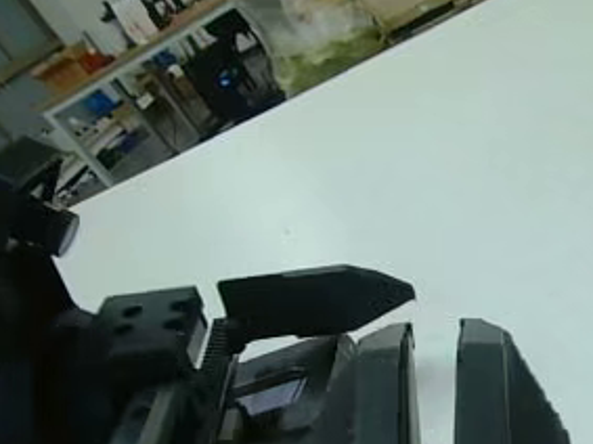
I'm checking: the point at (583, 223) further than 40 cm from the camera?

No.

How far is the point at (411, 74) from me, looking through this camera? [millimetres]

573 mm.

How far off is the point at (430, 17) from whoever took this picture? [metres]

2.102 m.

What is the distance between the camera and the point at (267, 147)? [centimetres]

63.8 cm.

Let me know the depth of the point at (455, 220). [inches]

13.0 in.

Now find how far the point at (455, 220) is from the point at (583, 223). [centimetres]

7.8 cm.

